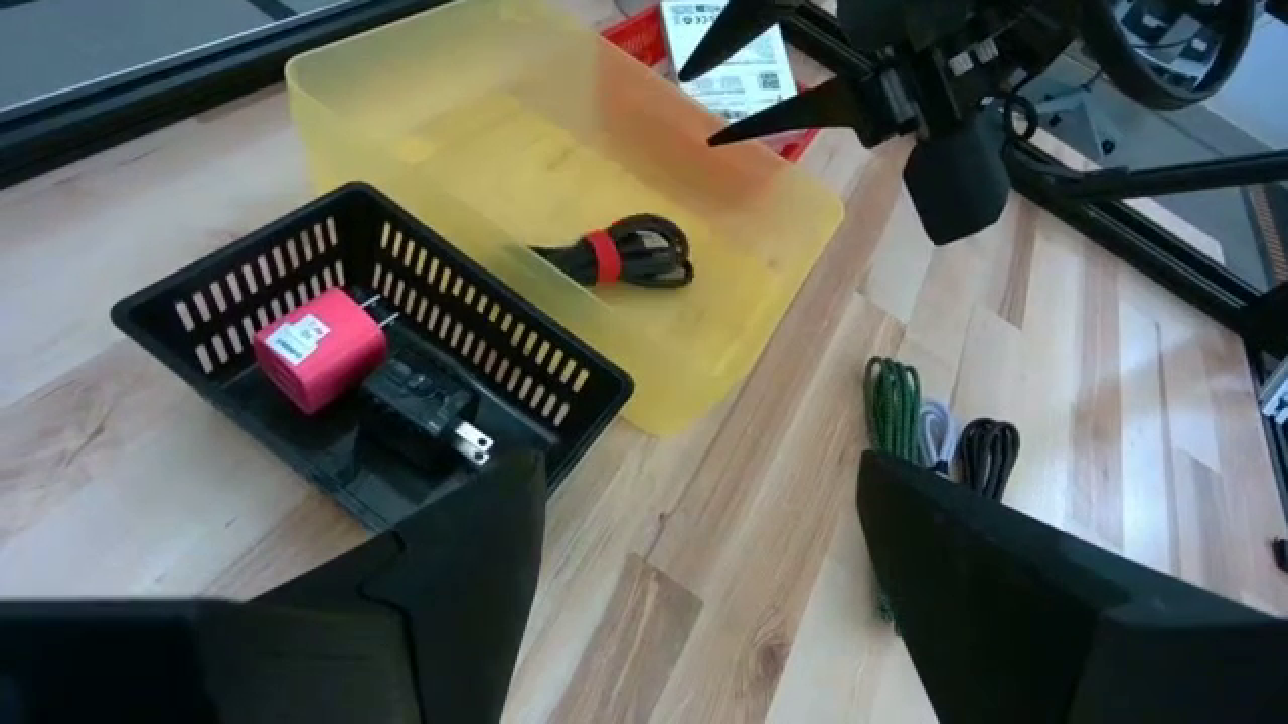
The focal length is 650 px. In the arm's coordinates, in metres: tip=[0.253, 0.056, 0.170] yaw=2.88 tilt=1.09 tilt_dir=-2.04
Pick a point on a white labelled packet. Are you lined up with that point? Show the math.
White labelled packet: pixel (729, 49)
Where the gripper would land if lowered vertically: (499, 714)
Gap right in the image: about 0.031 m
Gap up in the image: about 0.221 m
Image right, in the arm's axes = (cos(yaw), sin(yaw)) = (cos(2.88), sin(2.88)) = (-0.966, 0.259)
Image up, in the arm's axes = (-sin(yaw), cos(yaw)) = (-0.259, -0.966)
Move = gap right * image right + gap up * image up = 0.031 * (-0.966, 0.259) + 0.221 * (-0.259, -0.966) = (-0.087, -0.205) m
Goal = tip + move = (0.253, 0.056) + (-0.087, -0.205) = (0.166, -0.149) m
Length of the move = sqrt((-0.087)^2 + (-0.205)^2) = 0.223 m
Lined up (within 0.02 m)? 0.223 >= 0.02, so no
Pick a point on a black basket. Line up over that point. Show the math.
Black basket: pixel (222, 302)
Where the gripper would land if lowered vertically: (499, 714)
Gap right in the image: about -0.135 m
Gap up in the image: about 0.123 m
Image right, in the arm's axes = (cos(yaw), sin(yaw)) = (cos(2.88), sin(2.88)) = (-0.966, 0.259)
Image up, in the arm's axes = (-sin(yaw), cos(yaw)) = (-0.259, -0.966)
Move = gap right * image right + gap up * image up = -0.135 * (-0.966, 0.259) + 0.123 * (-0.259, -0.966) = (0.099, -0.154) m
Goal = tip + move = (0.253, 0.056) + (0.099, -0.154) = (0.352, -0.098) m
Length of the move = sqrt(0.099^2 + (-0.154)^2) = 0.183 m
Lined up already (within 0.02 m)? 0.183 >= 0.02, so no
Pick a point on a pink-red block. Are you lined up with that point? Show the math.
Pink-red block: pixel (318, 346)
Where the gripper would land if lowered vertically: (499, 714)
Gap right in the image: about -0.097 m
Gap up in the image: about 0.116 m
Image right, in the arm's axes = (cos(yaw), sin(yaw)) = (cos(2.88), sin(2.88)) = (-0.966, 0.259)
Image up, in the arm's axes = (-sin(yaw), cos(yaw)) = (-0.259, -0.966)
Move = gap right * image right + gap up * image up = -0.097 * (-0.966, 0.259) + 0.116 * (-0.259, -0.966) = (0.064, -0.137) m
Goal = tip + move = (0.253, 0.056) + (0.064, -0.137) = (0.317, -0.081) m
Length of the move = sqrt(0.064^2 + (-0.137)^2) = 0.151 m
Lined up (within 0.02 m)? 0.151 >= 0.02, so no
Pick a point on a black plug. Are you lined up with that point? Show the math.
Black plug: pixel (419, 411)
Where the gripper would land if lowered vertically: (499, 714)
Gap right in the image: about -0.054 m
Gap up in the image: about 0.097 m
Image right, in the arm's axes = (cos(yaw), sin(yaw)) = (cos(2.88), sin(2.88)) = (-0.966, 0.259)
Image up, in the arm's axes = (-sin(yaw), cos(yaw)) = (-0.259, -0.966)
Move = gap right * image right + gap up * image up = -0.054 * (-0.966, 0.259) + 0.097 * (-0.259, -0.966) = (0.027, -0.108) m
Goal = tip + move = (0.253, 0.056) + (0.027, -0.108) = (0.280, -0.052) m
Length of the move = sqrt(0.027^2 + (-0.108)^2) = 0.111 m
Lined up (within 0.02 m)? 0.111 >= 0.02, so no
